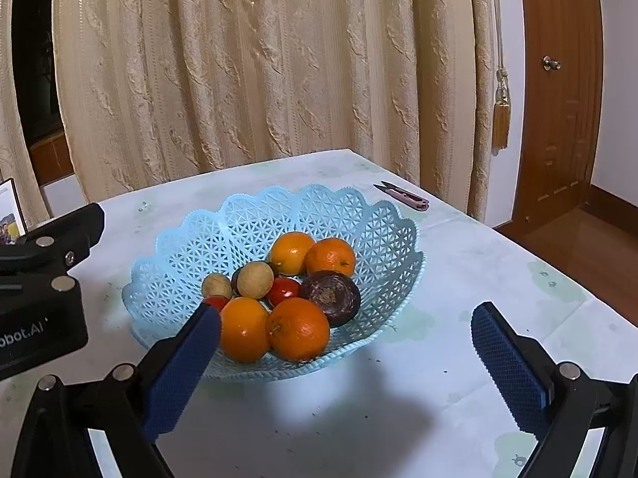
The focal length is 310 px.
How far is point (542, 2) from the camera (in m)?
0.964
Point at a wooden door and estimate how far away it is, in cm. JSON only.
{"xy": [558, 64], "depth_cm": 108.0}
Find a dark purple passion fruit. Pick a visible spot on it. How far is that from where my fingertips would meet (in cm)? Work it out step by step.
Where the fingertips would meet: at (346, 305), depth: about 12.9 cm
Dark purple passion fruit: at (331, 295), depth: about 20.3 cm
Forward = object depth - fingertip depth = 20.3 - 12.9 = 7.4 cm
Right of the fingertips: about -0.9 cm
Down from the fingertips: about 1.4 cm
Distance = sqrt(forward^2 + right^2 + down^2) = sqrt(7.4^2 + (-0.9)^2 + 1.4^2) = 7.6 cm
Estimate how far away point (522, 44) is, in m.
1.012
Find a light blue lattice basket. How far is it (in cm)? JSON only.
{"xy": [254, 216], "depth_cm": 29.5}
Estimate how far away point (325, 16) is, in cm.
67.2
